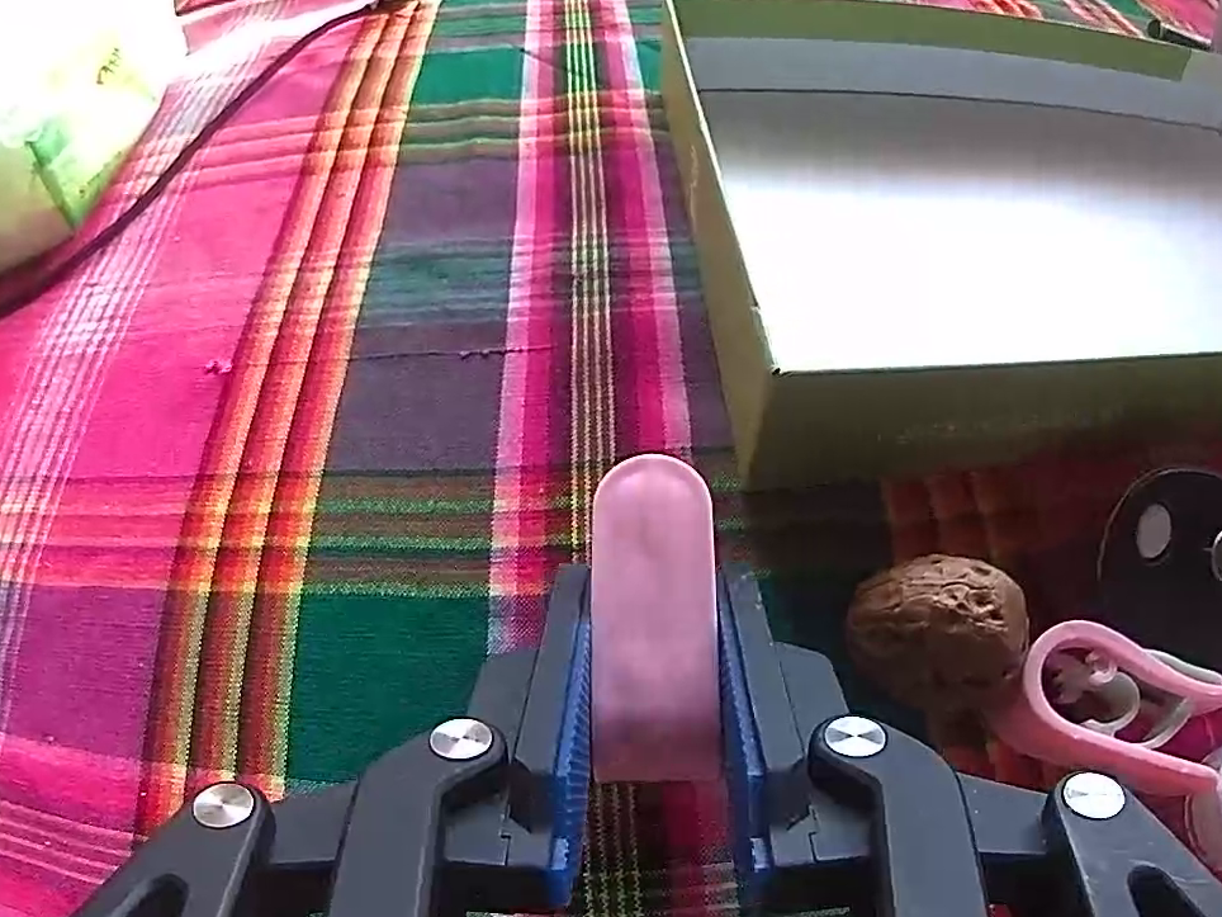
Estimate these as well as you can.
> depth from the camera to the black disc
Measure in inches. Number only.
5
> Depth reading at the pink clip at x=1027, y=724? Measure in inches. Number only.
4
